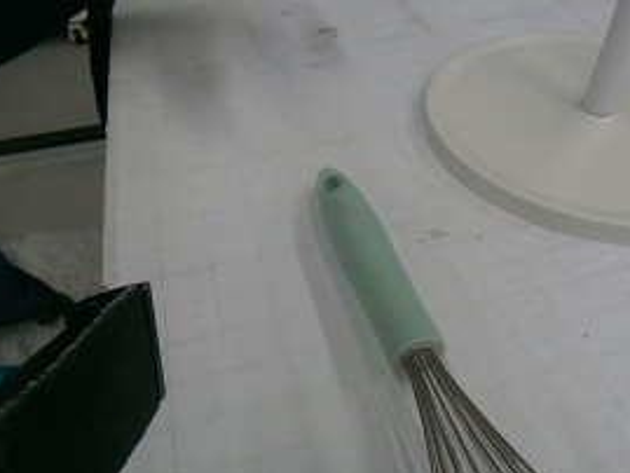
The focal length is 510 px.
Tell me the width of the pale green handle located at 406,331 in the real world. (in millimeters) Roughly 22 mm.
